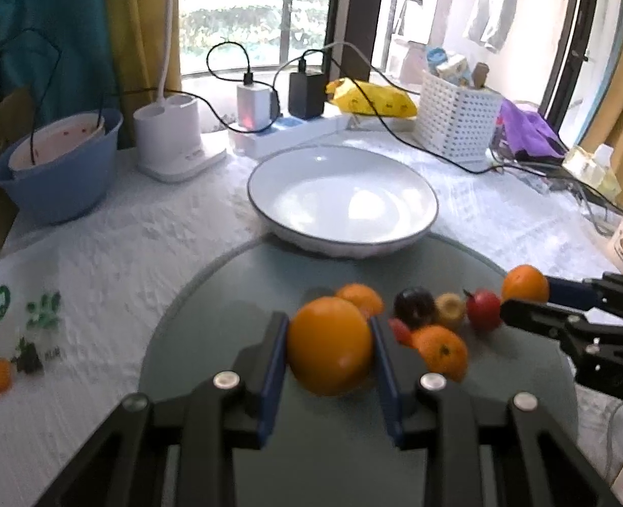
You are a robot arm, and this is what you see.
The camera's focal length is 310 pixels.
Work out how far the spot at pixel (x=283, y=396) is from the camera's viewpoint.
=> 167 millimetres.
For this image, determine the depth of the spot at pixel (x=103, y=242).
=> 243 millimetres.
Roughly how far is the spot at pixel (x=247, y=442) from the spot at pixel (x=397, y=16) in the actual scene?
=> 2384 millimetres.
